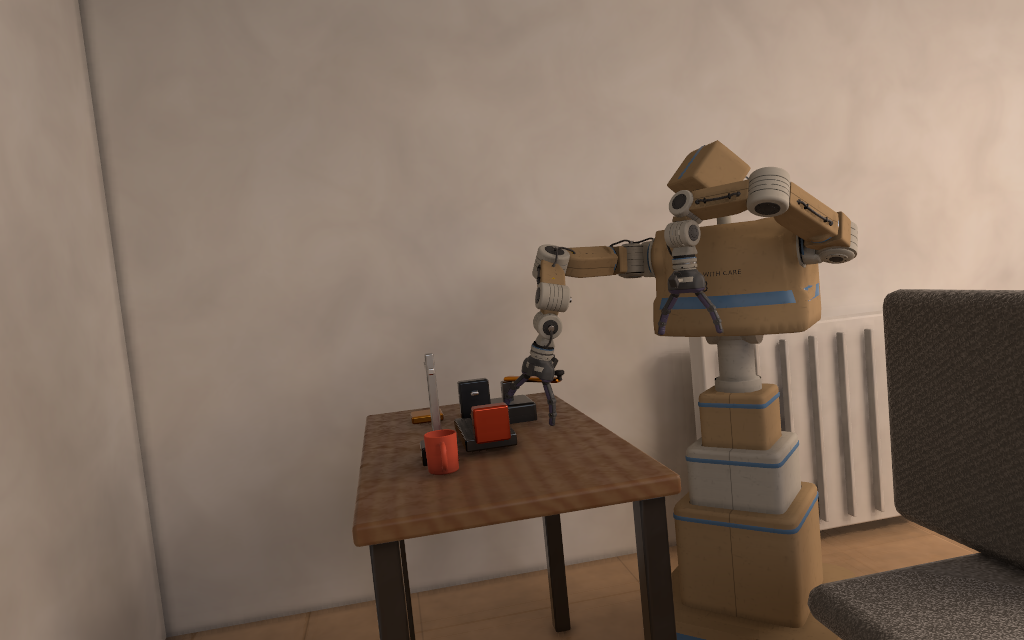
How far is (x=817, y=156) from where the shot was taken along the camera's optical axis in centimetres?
281.1

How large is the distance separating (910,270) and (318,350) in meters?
2.49

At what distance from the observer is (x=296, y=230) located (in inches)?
96.14

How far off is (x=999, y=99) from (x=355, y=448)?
3102 millimetres

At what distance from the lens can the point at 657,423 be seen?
2.74m

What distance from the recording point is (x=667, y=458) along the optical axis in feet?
9.04

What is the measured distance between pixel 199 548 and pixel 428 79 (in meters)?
1.90

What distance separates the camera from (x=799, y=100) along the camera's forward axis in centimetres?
278.3

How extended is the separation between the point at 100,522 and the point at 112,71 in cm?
148.2

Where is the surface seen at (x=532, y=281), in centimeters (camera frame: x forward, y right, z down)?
(261.3, 7.9, -14.8)

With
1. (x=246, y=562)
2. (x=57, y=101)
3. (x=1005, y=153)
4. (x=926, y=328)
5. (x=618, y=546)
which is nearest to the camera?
(x=926, y=328)

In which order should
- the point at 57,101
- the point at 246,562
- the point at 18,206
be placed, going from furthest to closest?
the point at 246,562 → the point at 57,101 → the point at 18,206

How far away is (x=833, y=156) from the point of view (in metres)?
2.83

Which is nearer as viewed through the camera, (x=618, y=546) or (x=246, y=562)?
(x=246, y=562)

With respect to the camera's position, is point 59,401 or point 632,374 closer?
point 59,401

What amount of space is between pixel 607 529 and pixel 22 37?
2521 mm

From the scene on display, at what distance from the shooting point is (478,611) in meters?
2.40

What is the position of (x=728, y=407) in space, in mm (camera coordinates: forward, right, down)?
(1849, 591, 239)

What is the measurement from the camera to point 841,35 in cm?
280.3

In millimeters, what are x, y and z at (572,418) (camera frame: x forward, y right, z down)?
(1798, 161, 261)

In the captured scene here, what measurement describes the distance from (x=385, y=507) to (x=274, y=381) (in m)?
1.38

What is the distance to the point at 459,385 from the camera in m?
1.76
